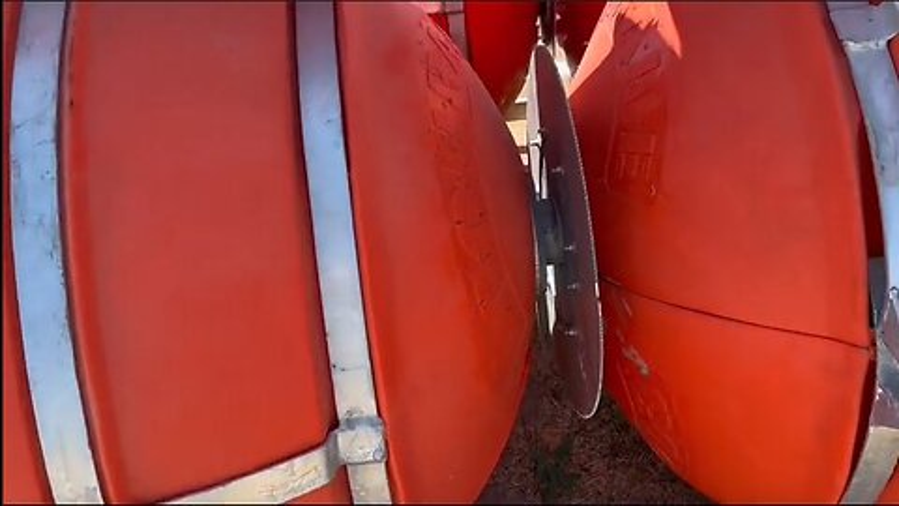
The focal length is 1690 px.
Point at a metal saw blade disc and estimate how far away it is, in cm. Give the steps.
Location: (568, 229)
Endpoints: (542, 45), (587, 416)
Span in pixels = √((587 - 542)² + (416 - 45)²) = 374 px
Physical span ≈ 58.0 cm
Distance from the camera = focal length · physical span / span in pixels = 1690 · 58.0 / 374 = 262.1 cm
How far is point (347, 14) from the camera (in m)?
2.243
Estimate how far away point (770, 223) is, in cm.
226.1
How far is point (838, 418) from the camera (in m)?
2.295
